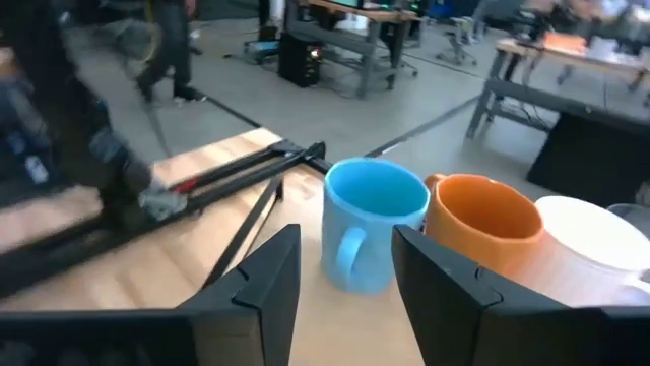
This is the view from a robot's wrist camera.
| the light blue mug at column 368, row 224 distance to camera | 30 cm |
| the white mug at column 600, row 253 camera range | 25 cm |
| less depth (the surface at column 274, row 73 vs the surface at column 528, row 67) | The surface at column 528, row 67 |
